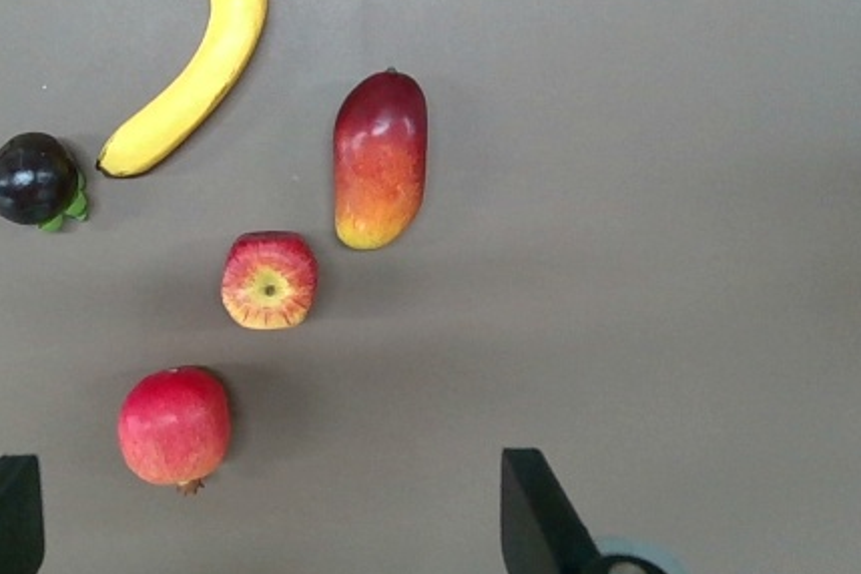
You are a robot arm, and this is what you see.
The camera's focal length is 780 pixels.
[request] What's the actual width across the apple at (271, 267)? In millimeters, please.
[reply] 60
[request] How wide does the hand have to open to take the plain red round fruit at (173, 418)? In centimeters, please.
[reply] 8
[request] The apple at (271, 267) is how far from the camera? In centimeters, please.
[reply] 51
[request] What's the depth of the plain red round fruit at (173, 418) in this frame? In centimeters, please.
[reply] 51
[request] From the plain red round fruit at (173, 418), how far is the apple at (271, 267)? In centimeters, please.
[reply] 12
